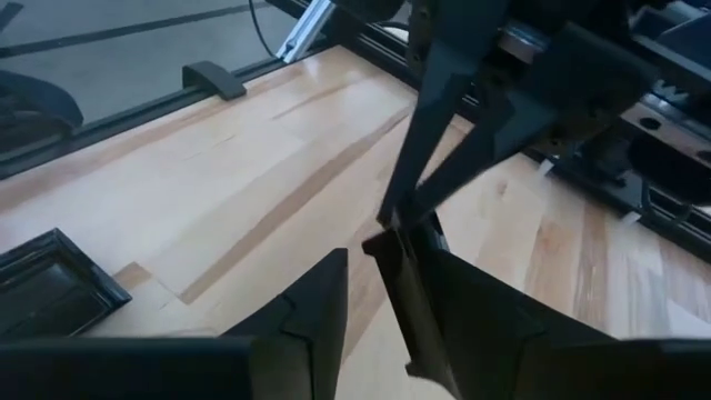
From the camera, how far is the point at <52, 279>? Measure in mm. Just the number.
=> 187
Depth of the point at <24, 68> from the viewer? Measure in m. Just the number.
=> 1.497
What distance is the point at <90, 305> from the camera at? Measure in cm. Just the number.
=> 18.3
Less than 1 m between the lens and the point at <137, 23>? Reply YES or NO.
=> NO.
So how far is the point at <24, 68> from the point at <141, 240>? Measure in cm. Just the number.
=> 188.9
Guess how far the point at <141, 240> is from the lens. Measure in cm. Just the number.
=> 22.1
